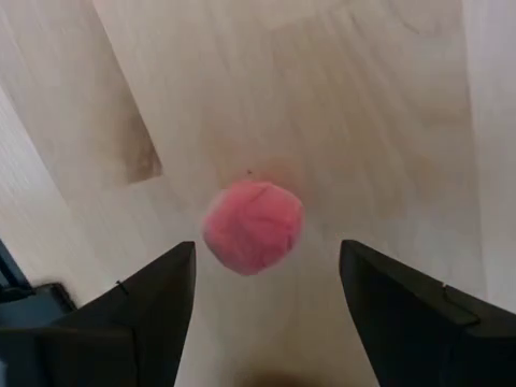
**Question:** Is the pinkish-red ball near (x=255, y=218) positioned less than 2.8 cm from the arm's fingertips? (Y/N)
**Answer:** Y

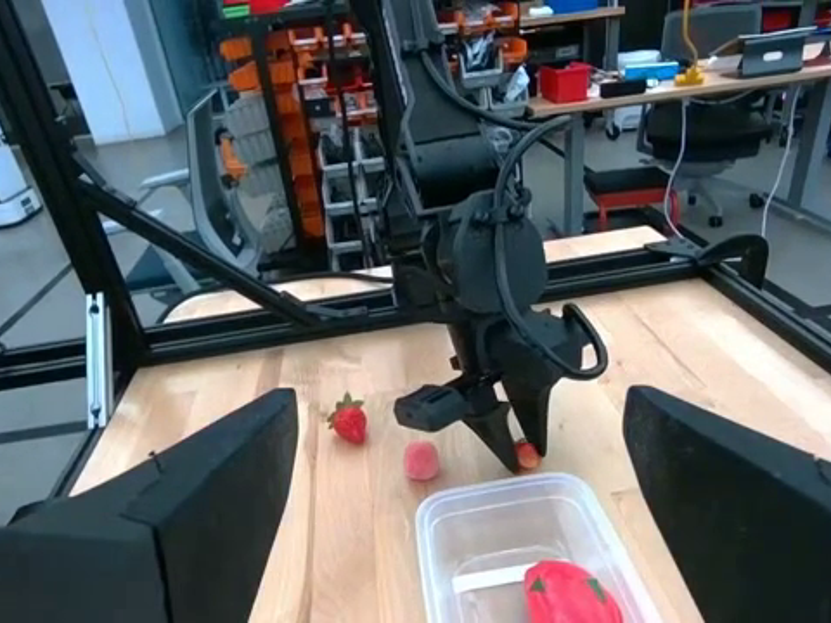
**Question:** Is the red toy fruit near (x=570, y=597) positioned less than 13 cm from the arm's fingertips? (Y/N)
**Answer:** N

